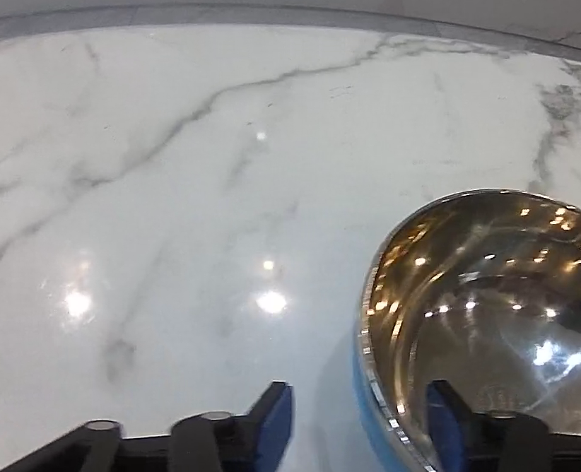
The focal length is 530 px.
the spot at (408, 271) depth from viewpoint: 0.150 m
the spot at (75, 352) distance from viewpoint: 0.194 m
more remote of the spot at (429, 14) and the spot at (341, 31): the spot at (429, 14)
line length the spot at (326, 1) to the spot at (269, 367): 1.190 m
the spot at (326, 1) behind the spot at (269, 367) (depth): 1.009 m
